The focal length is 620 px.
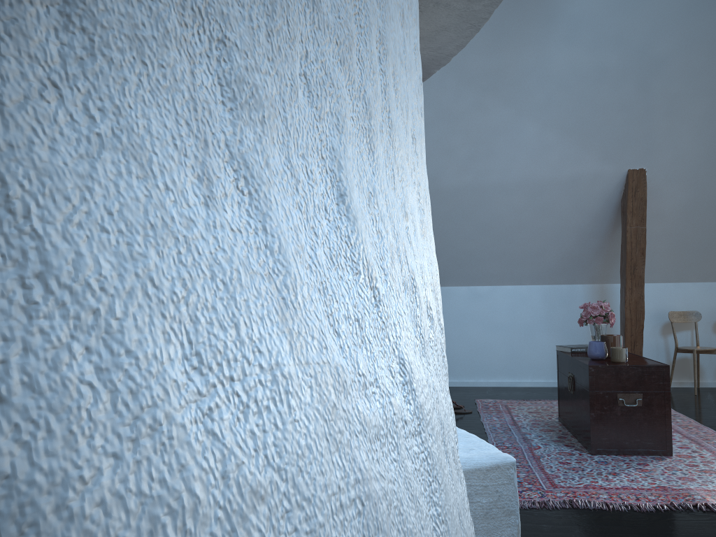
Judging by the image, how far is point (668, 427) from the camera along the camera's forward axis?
335 cm

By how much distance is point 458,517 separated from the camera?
0.37 meters

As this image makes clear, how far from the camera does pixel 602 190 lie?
16.9 feet

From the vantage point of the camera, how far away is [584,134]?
15.9 feet

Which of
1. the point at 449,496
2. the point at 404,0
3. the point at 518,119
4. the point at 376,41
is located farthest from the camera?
the point at 518,119

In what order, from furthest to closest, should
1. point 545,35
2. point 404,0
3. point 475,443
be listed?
point 545,35
point 475,443
point 404,0

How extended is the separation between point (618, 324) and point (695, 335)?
0.68 meters

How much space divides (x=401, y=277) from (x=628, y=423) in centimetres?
344

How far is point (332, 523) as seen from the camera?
19cm

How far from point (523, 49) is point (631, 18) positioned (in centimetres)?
74

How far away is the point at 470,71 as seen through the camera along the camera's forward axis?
4623mm

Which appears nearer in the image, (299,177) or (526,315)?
(299,177)

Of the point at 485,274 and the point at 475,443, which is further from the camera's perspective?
the point at 485,274

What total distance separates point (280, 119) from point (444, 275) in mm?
5663

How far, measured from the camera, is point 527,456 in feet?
11.1

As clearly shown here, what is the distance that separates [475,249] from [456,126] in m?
1.24

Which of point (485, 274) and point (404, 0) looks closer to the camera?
point (404, 0)

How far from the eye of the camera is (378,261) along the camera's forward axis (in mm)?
334

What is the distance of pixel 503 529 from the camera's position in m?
0.94

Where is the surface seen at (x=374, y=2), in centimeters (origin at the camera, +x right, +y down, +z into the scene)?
(1, -17, 41)

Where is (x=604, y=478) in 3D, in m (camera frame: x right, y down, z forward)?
(1.18, 1.00, 2.96)

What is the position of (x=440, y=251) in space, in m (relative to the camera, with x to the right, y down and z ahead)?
(0.76, -0.16, 5.68)

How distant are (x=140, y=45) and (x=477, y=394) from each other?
5.51 meters
